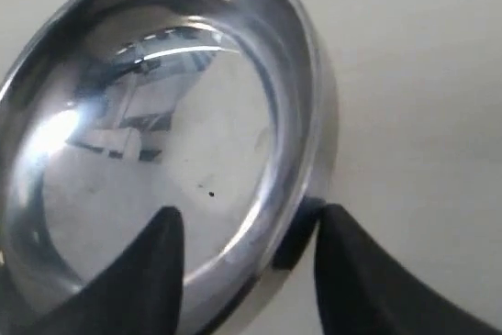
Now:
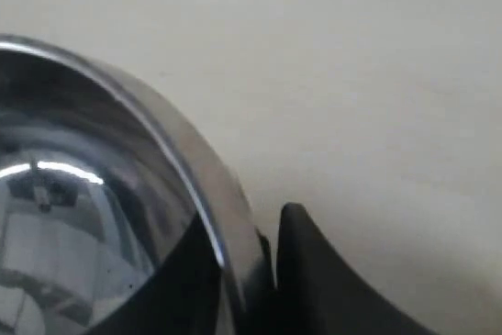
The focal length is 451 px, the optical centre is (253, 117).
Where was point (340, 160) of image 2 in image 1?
out of view
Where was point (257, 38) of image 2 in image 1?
out of view
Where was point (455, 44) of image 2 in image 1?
out of view
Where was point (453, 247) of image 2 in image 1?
out of view
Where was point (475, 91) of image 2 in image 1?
out of view
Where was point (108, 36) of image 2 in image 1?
out of view
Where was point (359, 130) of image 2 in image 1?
out of view
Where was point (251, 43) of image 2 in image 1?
out of view
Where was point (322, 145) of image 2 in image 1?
out of view
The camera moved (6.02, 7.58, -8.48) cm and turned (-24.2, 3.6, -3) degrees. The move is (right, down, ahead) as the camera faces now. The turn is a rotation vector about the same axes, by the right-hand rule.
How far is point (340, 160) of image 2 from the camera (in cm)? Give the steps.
In image 1: out of view, so can't triangulate
Estimated depth ≈ 21.1 cm
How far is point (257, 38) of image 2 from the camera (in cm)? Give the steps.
In image 1: out of view, so can't triangulate
Estimated depth ≈ 23.1 cm
